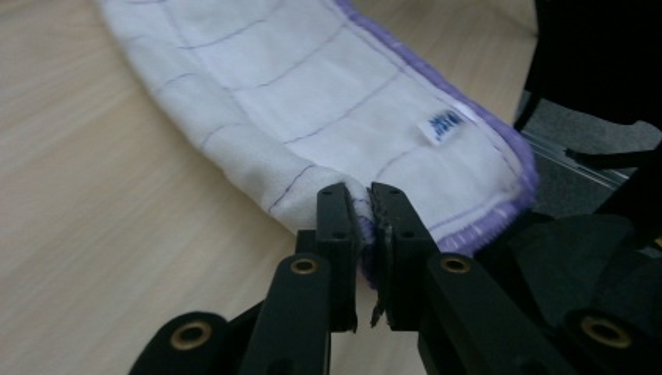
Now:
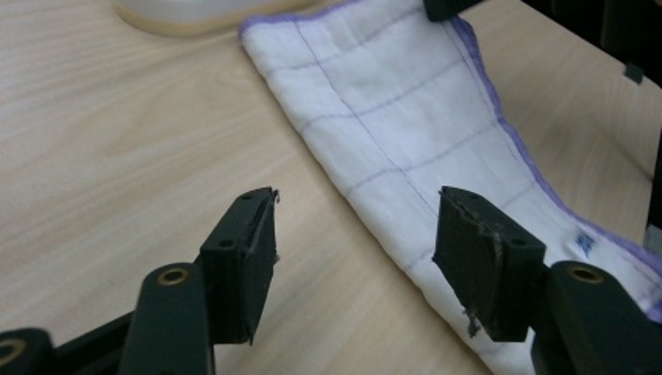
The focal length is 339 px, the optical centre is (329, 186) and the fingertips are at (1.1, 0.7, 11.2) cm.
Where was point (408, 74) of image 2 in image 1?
[250, 6]
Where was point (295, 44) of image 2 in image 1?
out of view
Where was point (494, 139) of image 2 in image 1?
[348, 40]
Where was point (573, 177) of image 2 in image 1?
[453, 50]
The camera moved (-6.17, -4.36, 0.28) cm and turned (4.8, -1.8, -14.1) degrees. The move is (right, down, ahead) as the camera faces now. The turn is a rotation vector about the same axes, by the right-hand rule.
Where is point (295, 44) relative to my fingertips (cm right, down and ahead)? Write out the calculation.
In image 1: out of view, so can't triangulate
Depth ≈ 21.5 cm
Right of the camera = (x − centre x) × depth / focal length = (295 − 329) × 21.5 / 339 = -2.2 cm
Down from the camera = (y − centre y) × depth / focal length = (44 − 186) × 21.5 / 339 = -9.0 cm
From the fingertips = (right, down, depth) − fingertips = (-2.2, -9.0, 21.5) − (1.1, 0.7, 11.2) = (-3.3, -9.7, 10.3) cm
Would closing now pinch that exact spot? no
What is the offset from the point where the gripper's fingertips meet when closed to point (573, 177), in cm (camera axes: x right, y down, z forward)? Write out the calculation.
In image 1: (453, 50)
Lens distortion: small
Without the rotation = (453, 50) rotated by (-4.8, 1.8, 14.1) degrees = (488, 115)
Disparity in x = 488 − 573 = -85 px
Pixels from centre = 488 − 329 = 159 px
Depth = (focal length × move right − pixels from centre × move ahead) / disparity = (339 × (-6.17) − 159 × 0.28) / (-85) = (-2091.63 − 44.52) / (-85) = -2136.15 / (-85) = 25.1 cm
Right of the camera ≈ 18.3 cm
Down from the camera ≈ -0.7 cm
From the fingertips = (right, down, depth) − fingertips = (18.3, -0.7, 25.1) − (1.1, 0.7, 11.2) = (17.2, -1.4, 13.9) cm
Would closing now pinch that exact spot? no
